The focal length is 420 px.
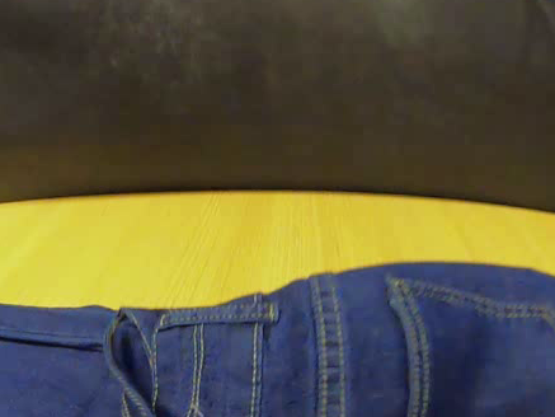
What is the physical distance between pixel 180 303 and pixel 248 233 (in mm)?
120

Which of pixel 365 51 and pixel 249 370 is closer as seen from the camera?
pixel 249 370

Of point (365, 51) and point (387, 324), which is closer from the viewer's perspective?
point (387, 324)

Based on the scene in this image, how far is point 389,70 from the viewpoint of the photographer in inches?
15.54

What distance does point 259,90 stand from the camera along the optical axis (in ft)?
1.355

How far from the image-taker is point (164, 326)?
215 mm

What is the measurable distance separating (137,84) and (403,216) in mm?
318

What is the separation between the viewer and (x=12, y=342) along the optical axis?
24.6 centimetres

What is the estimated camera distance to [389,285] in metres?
0.217

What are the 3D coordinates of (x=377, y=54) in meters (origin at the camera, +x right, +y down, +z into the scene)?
(0.118, -0.183, 0.387)

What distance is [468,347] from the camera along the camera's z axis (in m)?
0.184

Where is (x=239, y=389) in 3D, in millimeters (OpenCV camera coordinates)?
(-14, 95, 174)

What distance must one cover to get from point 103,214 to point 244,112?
0.700 feet

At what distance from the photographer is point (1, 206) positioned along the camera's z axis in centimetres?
49.5

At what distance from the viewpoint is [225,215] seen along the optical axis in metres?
0.441

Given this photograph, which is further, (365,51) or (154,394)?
(365,51)

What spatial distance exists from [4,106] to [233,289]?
0.365 m
